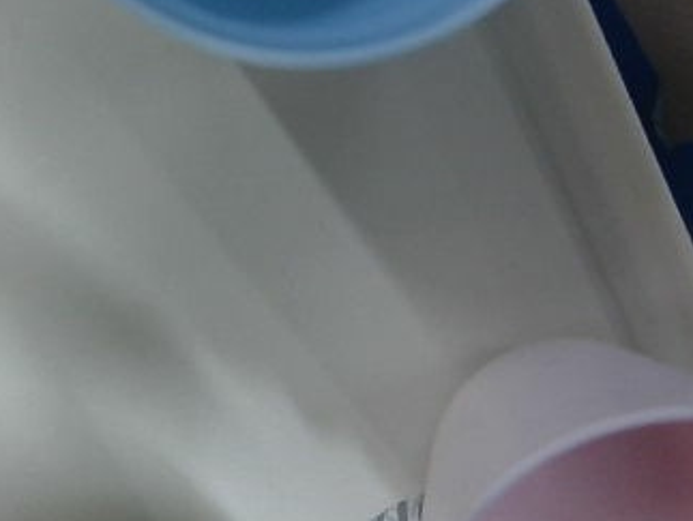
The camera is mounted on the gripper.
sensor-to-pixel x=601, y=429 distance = 0.14 m.
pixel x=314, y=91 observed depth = 0.19 m.
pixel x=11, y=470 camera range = 0.20 m.
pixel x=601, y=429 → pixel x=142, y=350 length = 0.10 m.
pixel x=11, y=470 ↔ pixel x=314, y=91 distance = 0.10 m.
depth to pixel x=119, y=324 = 0.20 m.
